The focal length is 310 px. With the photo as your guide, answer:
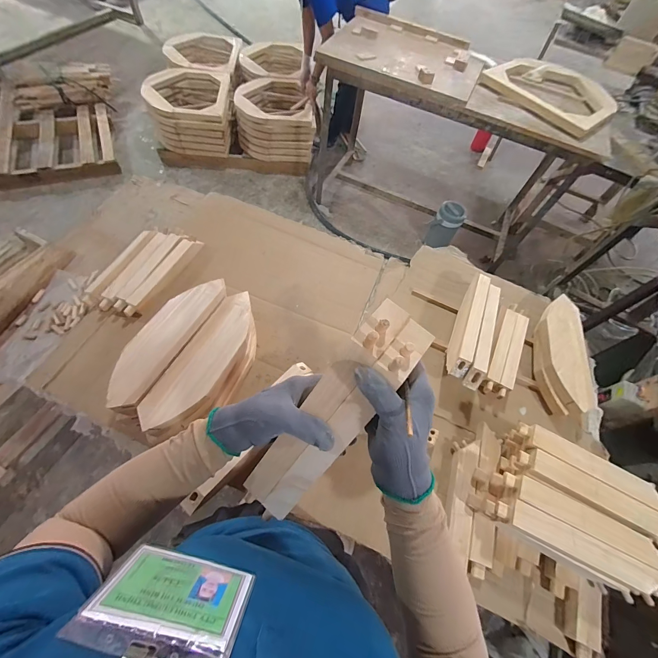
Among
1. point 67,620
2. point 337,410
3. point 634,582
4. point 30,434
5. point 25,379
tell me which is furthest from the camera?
point 30,434

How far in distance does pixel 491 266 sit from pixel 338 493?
1802 mm

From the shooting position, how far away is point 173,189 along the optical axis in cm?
105.1

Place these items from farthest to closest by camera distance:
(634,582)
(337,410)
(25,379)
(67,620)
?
(25,379) → (634,582) → (337,410) → (67,620)

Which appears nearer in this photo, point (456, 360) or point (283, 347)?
point (456, 360)

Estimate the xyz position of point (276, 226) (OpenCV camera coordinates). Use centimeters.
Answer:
(-16.6, -32.9, 100.5)

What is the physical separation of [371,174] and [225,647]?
2.654 m

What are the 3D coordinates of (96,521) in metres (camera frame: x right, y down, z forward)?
(-0.229, 0.190, 0.309)

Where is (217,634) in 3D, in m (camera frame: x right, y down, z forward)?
(-0.073, 0.202, 0.207)

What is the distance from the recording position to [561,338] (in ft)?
2.625

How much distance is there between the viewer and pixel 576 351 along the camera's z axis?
787 mm

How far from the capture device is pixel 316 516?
0.639 m

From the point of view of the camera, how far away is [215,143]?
2.144 m

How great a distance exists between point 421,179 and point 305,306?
203.3 centimetres

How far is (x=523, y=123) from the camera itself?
4.570ft

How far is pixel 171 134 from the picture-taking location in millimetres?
2151

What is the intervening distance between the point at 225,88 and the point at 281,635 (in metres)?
2.841

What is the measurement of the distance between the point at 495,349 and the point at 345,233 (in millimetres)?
1448

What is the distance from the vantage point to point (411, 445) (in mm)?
279

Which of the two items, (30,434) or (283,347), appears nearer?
(283,347)

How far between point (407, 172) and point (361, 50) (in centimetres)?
100.5

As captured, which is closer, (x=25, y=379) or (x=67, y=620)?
(x=67, y=620)

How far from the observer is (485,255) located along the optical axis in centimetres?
209.8
